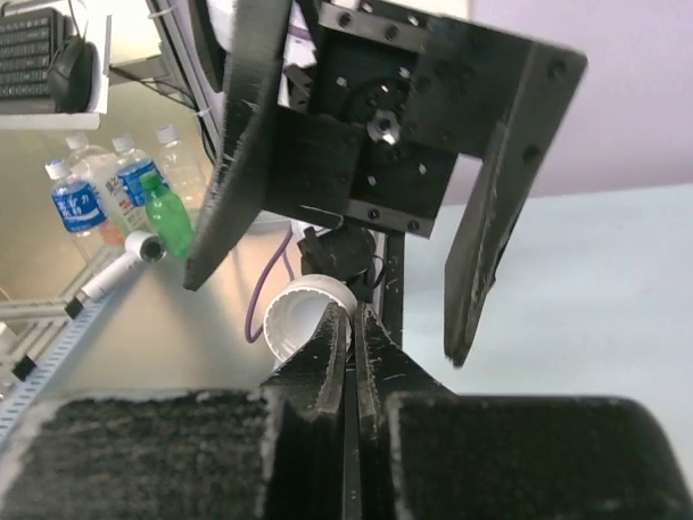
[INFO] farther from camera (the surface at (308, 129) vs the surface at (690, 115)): The surface at (690, 115).
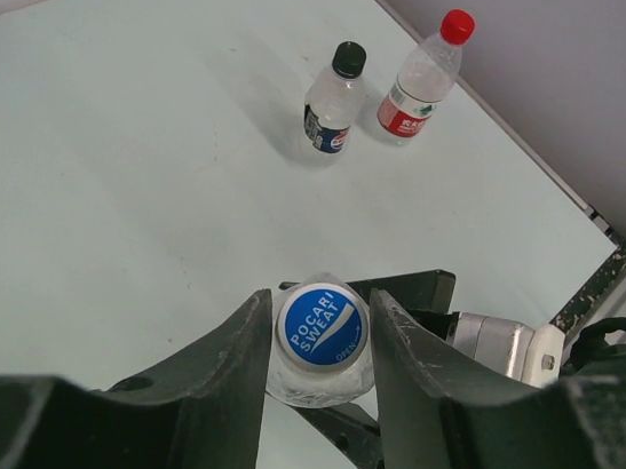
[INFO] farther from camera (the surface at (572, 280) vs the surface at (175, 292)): The surface at (572, 280).
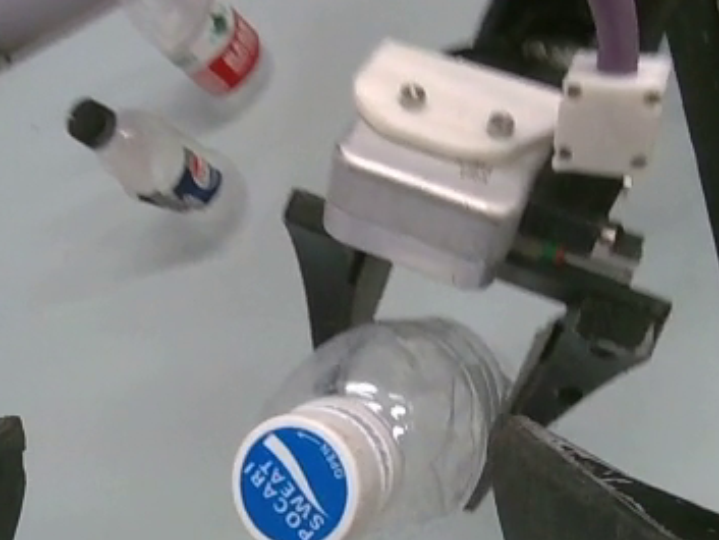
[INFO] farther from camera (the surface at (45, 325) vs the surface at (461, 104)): The surface at (45, 325).
